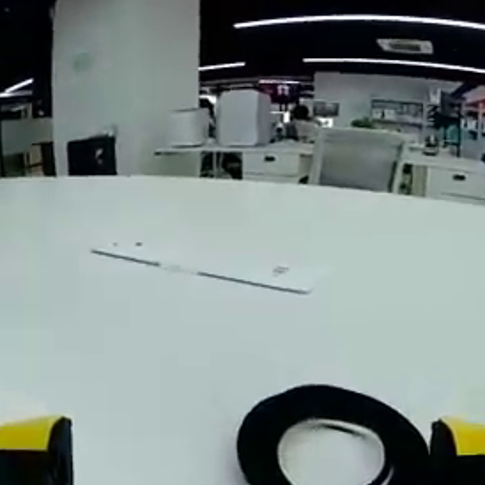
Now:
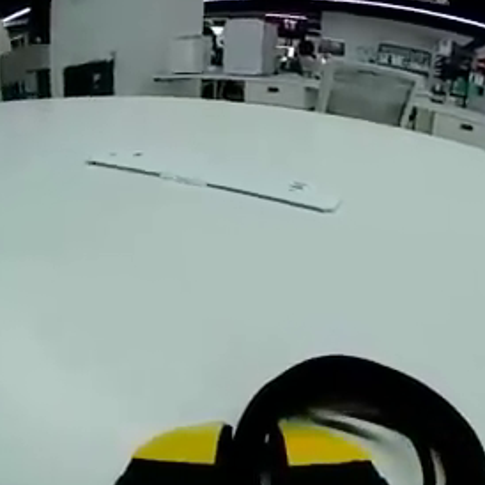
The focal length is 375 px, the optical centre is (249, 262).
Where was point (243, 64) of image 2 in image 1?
[239, 136]
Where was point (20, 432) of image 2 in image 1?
hidden
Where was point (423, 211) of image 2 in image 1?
[399, 282]
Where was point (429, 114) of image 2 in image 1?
[422, 168]
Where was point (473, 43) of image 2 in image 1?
[461, 88]
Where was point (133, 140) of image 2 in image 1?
[133, 227]
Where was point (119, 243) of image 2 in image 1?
[120, 332]
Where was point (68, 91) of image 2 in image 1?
[72, 166]
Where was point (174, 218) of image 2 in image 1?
[167, 308]
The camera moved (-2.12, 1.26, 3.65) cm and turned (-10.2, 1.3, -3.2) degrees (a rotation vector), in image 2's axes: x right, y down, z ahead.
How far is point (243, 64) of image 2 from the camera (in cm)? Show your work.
In image 1: (239, 136)
Lens distortion: too large to triangulate
Estimated depth ≈ 226.7 cm
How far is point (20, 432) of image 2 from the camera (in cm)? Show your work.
In image 1: hidden, so can't triangulate
Estimated depth ≈ 11.2 cm
